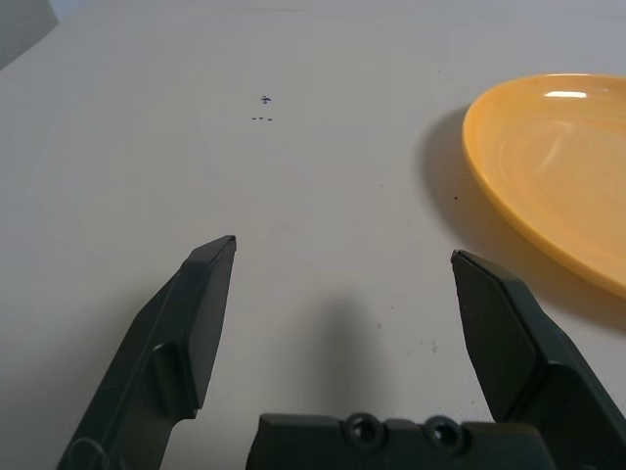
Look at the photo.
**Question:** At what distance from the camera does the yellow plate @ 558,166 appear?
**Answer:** 0.219 meters

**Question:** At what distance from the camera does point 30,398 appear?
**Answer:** 0.148 meters

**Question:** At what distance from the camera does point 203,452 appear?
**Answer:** 0.135 meters

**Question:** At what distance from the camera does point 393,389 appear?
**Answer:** 0.147 meters

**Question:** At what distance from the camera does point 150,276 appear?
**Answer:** 0.182 meters

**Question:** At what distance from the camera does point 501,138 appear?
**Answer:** 0.233 meters

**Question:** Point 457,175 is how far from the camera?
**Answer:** 0.222 meters

